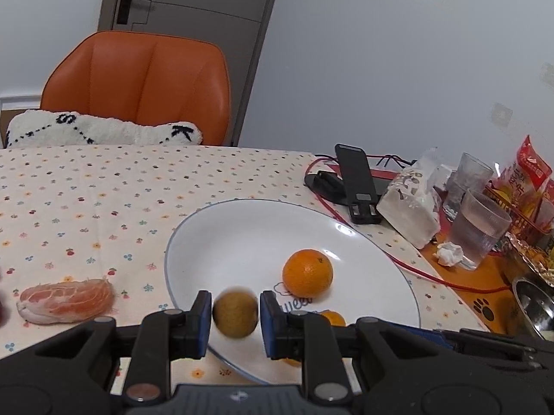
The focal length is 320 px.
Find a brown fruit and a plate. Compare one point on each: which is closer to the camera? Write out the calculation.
Brown fruit: at (235, 310), depth: about 14.3 cm
Plate: at (239, 242), depth: about 28.8 cm
Depths: 14.3 < 28.8
Closer: brown fruit
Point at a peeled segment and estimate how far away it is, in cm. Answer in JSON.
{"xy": [63, 302], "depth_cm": 18.1}
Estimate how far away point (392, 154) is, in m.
0.960
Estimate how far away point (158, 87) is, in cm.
71.1
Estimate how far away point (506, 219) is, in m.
0.348
